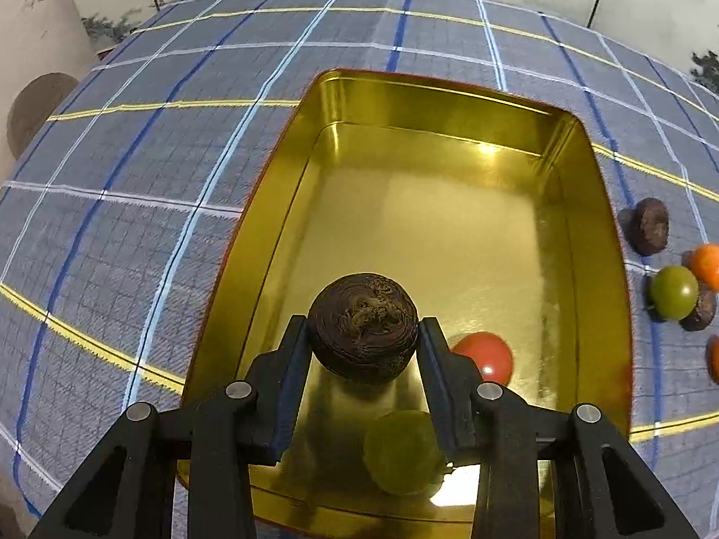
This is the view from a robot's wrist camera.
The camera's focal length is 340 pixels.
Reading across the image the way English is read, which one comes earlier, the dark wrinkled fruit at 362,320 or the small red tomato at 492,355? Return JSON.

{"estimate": "the dark wrinkled fruit"}

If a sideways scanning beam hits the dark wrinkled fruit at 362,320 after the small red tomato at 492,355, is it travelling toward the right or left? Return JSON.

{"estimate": "left"}

